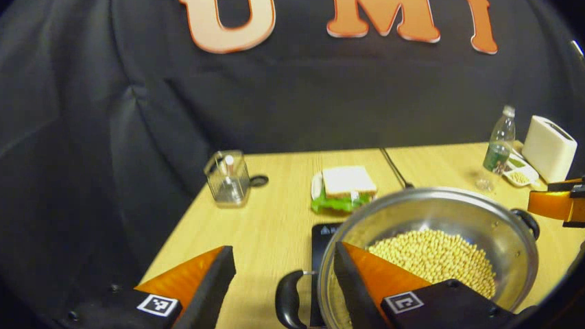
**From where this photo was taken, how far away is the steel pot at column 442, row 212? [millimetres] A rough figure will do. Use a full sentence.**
The steel pot at column 442, row 212 appears at a camera distance of 249 millimetres.

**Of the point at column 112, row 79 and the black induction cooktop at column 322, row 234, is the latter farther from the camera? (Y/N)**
N

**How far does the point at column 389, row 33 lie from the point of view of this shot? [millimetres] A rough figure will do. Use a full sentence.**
Seen from the camera, the point at column 389, row 33 lies at a depth of 466 millimetres.

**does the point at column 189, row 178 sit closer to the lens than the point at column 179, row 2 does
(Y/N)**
N

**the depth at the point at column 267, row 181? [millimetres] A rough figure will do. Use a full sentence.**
The point at column 267, row 181 lies at roughly 558 millimetres from the camera.

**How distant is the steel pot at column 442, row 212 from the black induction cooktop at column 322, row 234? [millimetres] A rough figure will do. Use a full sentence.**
The actual distance between the black induction cooktop at column 322, row 234 and the steel pot at column 442, row 212 is close to 187 millimetres.

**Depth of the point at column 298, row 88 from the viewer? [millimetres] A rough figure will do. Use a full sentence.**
The image puts the point at column 298, row 88 at a depth of 597 millimetres.

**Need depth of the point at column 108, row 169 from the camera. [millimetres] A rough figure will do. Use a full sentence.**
Judging by eye, the point at column 108, row 169 is 466 millimetres from the camera.

